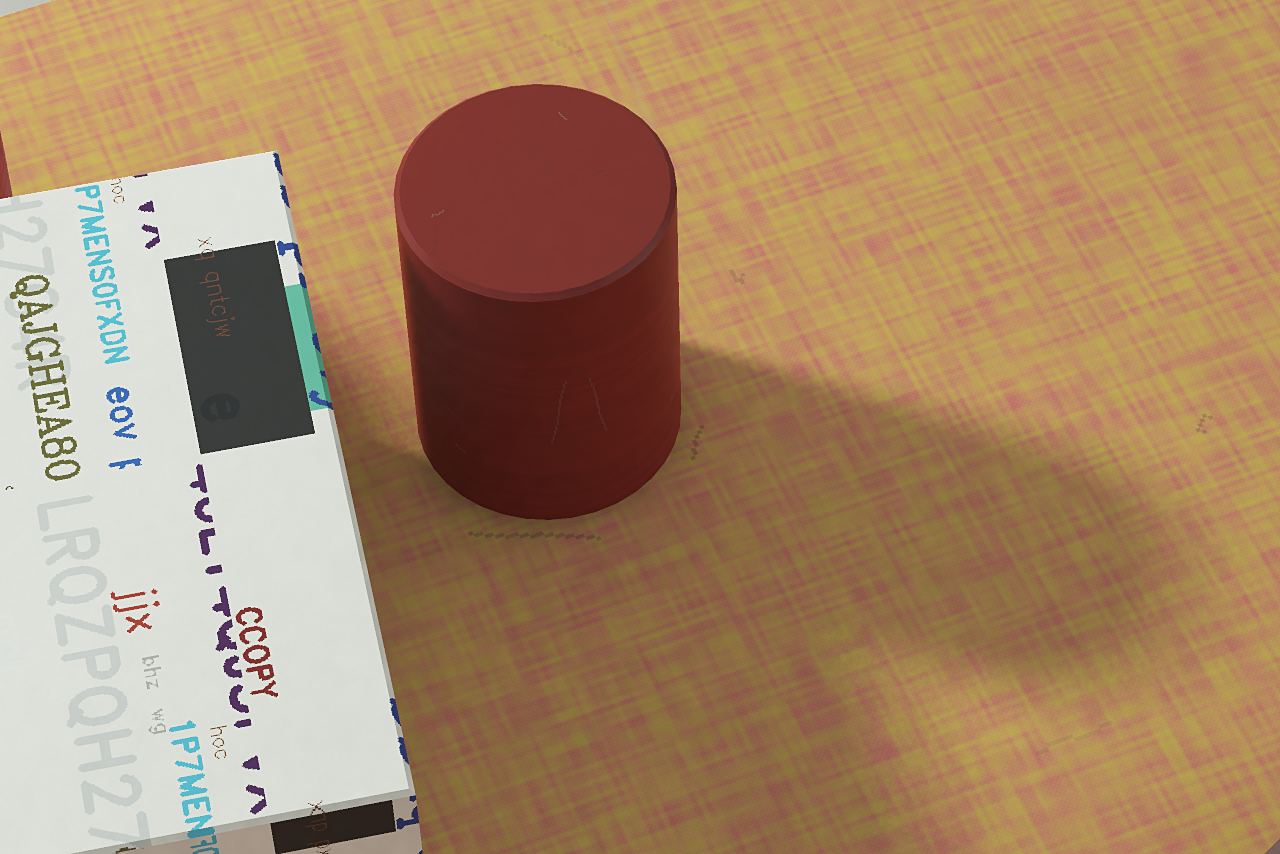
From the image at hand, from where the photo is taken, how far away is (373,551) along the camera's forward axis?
709mm

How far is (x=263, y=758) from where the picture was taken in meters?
0.600

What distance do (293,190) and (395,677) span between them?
107 mm

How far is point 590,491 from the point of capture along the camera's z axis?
707 millimetres

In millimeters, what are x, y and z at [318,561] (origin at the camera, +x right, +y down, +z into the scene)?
(-47, 20, 621)

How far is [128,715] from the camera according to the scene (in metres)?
0.605

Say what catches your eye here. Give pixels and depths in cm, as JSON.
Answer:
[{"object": "cylinder", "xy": [541, 299], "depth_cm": 66.4}]

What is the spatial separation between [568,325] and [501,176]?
0.028m

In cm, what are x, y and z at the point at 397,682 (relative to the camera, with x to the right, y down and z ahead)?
(-4.0, 4.2, 69.4)

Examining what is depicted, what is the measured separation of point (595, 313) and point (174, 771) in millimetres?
113

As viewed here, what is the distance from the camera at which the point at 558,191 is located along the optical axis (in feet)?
2.217

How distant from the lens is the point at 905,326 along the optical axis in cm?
73.5

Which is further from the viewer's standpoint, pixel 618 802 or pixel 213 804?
pixel 618 802

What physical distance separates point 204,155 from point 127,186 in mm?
98

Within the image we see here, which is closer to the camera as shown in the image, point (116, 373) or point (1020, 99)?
point (116, 373)

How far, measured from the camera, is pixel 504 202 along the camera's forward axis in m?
0.675

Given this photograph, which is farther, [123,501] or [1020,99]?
[1020,99]

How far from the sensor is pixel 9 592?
0.618 metres
